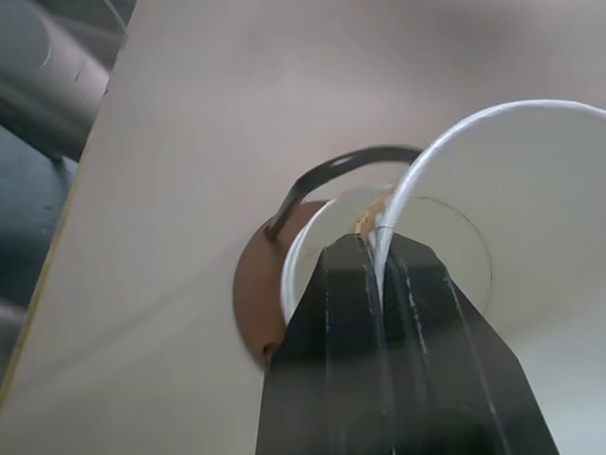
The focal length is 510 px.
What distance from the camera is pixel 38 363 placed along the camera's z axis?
250 mm

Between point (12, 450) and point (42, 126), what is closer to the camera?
point (12, 450)

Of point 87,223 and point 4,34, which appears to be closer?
point 87,223

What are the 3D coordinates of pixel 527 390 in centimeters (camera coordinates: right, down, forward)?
(2.7, 2.0, 6.1)

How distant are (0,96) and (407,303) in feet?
1.432

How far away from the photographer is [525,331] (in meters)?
0.145

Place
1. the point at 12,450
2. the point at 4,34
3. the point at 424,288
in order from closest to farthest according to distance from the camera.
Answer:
the point at 424,288 < the point at 12,450 < the point at 4,34

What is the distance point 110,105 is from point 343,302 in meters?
0.252

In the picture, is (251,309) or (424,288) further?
(251,309)

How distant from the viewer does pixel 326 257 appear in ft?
0.258

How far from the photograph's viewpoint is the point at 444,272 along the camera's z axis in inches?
2.93

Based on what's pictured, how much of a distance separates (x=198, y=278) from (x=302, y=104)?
0.377ft

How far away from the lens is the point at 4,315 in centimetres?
43.2

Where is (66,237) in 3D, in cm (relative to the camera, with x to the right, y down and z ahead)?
(-12.0, 0.5, 26.4)

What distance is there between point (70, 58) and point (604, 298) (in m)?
0.449

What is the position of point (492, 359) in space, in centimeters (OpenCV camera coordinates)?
(2.3, 1.6, 6.3)

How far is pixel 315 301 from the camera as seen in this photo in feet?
0.233

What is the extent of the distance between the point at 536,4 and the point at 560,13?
0.019 m

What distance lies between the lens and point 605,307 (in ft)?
0.379

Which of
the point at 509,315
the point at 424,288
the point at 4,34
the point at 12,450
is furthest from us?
the point at 4,34

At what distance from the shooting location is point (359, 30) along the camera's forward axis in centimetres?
31.2

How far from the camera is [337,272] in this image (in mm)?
75
